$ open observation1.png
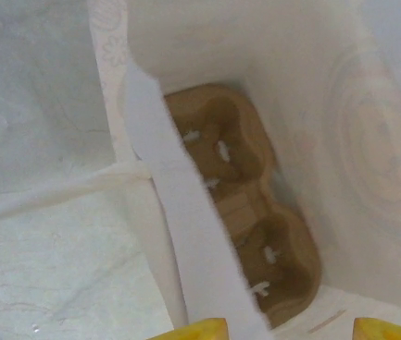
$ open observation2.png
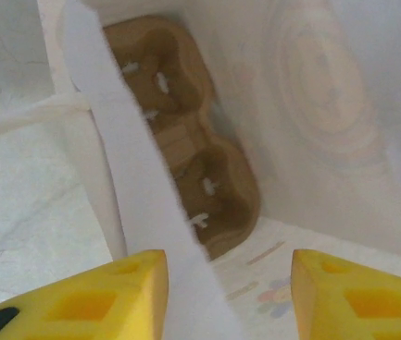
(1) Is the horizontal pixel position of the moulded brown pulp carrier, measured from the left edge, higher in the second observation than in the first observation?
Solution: No
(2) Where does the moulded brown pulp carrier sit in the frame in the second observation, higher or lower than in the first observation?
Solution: Higher
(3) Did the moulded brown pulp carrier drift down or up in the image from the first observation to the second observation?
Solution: Up
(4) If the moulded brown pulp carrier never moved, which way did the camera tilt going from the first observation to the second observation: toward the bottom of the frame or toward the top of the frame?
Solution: Toward the bottom of the frame
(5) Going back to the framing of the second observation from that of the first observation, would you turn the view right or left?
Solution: Right
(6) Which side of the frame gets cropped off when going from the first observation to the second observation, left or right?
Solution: Left
